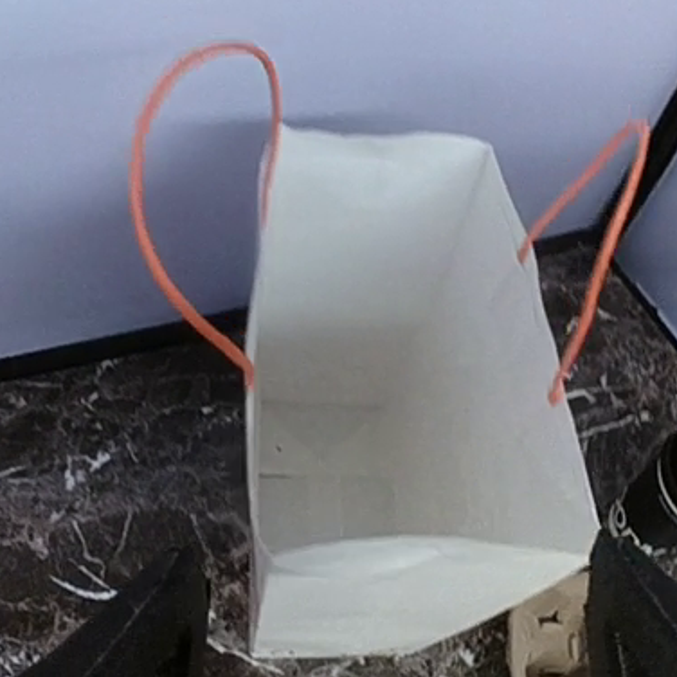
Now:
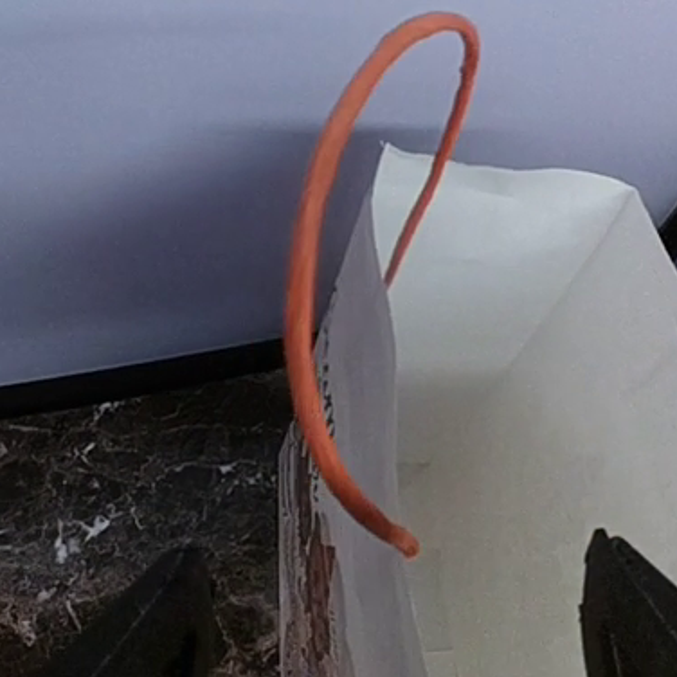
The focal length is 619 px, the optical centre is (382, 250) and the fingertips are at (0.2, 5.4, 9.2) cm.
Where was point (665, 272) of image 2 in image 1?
[507, 207]
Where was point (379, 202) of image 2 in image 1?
[281, 170]
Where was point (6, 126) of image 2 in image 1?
[9, 134]
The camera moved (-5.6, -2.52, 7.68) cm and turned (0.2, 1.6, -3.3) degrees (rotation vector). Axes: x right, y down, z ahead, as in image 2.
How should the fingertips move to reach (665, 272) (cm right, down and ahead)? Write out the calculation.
Match in image 1: (507, 207)
Lens distortion: too large to triangulate
Depth by eye ≈ 21.9 cm
Right of the camera ≈ 10.8 cm
Down from the camera ≈ 0.8 cm
From the fingertips = (right, down, depth) - fingertips = (10.8, 0.8, 21.9) - (0.2, 5.4, 9.2) = (10.6, -4.6, 12.7) cm
Between the fingers? no
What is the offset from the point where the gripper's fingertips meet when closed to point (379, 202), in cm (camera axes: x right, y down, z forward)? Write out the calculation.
Match in image 1: (281, 170)
Lens distortion: small
Without the rotation = (281, 170) rotated by (-0.2, -1.6, 3.3) degrees = (268, 166)
Disparity in x = 268 - 379 = -111 px
Pixels from centre = 268 - 382 = -114 px
Depth = (focal length · move right - pixels from centre · move ahead) / disparity = (619 · (-5.6) - (-114) · 7.68) / (-111) = (-3466.4 - (-875.52)) / (-111) = -2590.88 / (-111) = 23.3 cm
Right of the camera = (x - centre x) · depth / focal length = (379 - 382) · 23.3 / 619 = -0.1 cm
Down from the camera = (y - centre y) · depth / focal length = (202 - 250) · 23.3 / 619 = -1.8 cm
From the fingertips = (right, down, depth) - fingertips = (-0.1, -1.8, 23.3) - (0.2, 5.4, 9.2) = (-0.3, -7.2, 14.1) cm
Between the fingers? no
